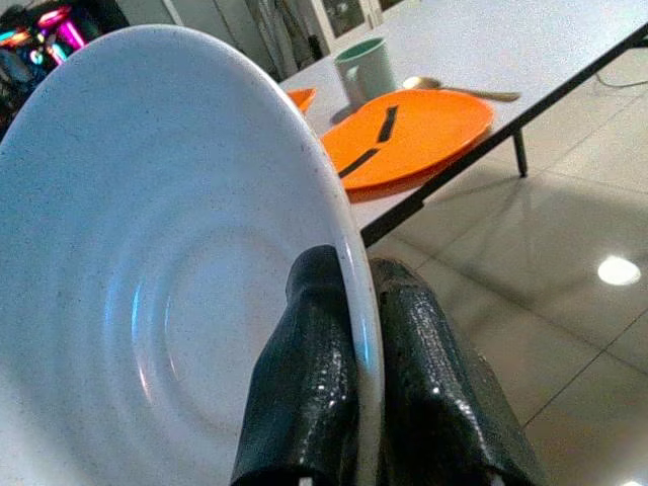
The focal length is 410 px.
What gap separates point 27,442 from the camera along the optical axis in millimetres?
132

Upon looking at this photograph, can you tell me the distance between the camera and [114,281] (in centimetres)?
14.7

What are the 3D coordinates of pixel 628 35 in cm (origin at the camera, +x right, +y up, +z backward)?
(34.4, 22.9, -46.5)

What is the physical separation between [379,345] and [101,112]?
0.109 metres

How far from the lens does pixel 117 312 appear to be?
0.482ft

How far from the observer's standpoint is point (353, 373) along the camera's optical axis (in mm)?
59

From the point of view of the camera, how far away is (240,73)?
76 millimetres

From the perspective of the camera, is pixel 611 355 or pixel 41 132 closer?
pixel 41 132

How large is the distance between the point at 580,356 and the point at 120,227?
106.0 centimetres

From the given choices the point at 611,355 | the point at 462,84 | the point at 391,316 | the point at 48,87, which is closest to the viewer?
the point at 391,316

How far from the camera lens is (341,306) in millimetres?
66

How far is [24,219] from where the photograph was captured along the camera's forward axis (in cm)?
13.5

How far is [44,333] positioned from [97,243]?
0.035 metres

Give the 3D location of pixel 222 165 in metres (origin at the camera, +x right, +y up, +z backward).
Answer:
(-0.030, 0.022, -0.122)

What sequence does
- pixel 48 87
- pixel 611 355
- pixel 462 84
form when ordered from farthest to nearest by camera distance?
pixel 611 355 → pixel 462 84 → pixel 48 87

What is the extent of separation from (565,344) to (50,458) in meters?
1.080

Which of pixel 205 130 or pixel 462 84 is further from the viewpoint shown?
pixel 462 84

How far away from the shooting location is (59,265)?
14.2 cm

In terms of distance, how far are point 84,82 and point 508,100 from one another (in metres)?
0.452

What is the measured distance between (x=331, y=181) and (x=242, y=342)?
0.270 ft

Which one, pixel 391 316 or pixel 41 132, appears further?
pixel 41 132

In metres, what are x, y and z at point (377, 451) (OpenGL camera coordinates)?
(0.008, -0.031, -0.060)

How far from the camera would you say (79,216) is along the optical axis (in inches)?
5.51
